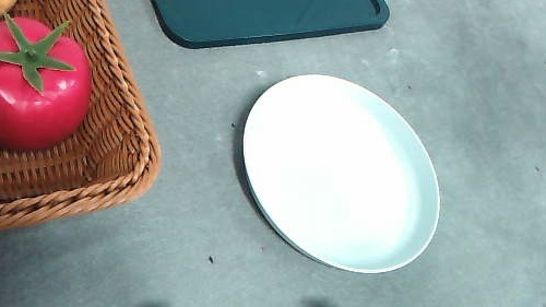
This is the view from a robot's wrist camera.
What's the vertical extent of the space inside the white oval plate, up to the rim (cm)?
1.3

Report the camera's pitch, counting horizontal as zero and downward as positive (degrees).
51

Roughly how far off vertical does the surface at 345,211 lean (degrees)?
90

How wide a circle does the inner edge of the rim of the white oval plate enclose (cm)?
17.4

